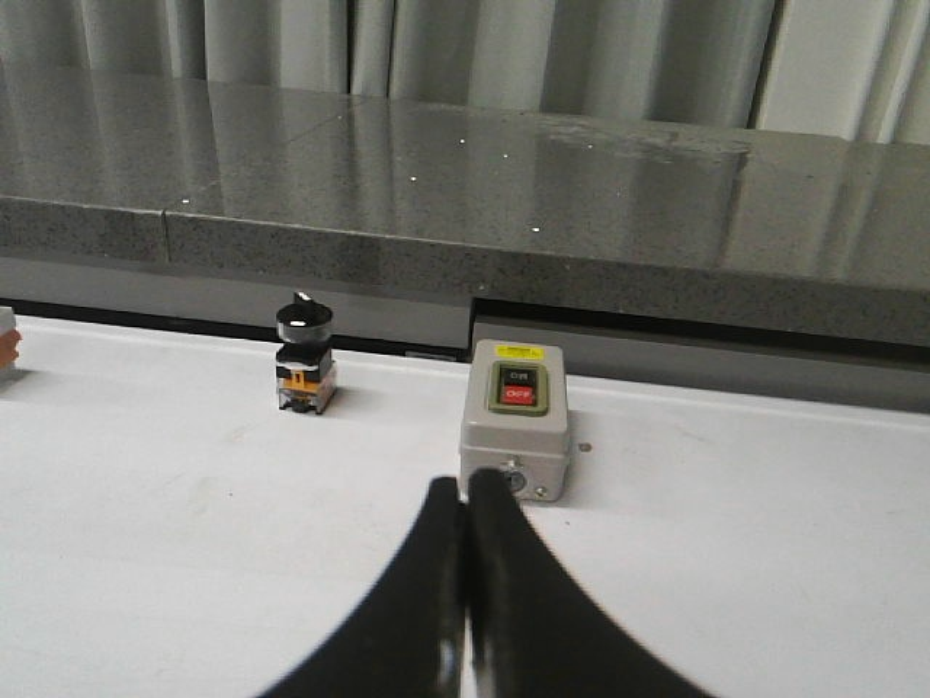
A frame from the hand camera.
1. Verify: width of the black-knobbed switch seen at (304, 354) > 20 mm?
yep
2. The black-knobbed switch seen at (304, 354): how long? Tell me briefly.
Around 77 mm, longest side.
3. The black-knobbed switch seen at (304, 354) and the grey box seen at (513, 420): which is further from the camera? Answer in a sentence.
The black-knobbed switch lies farther out.
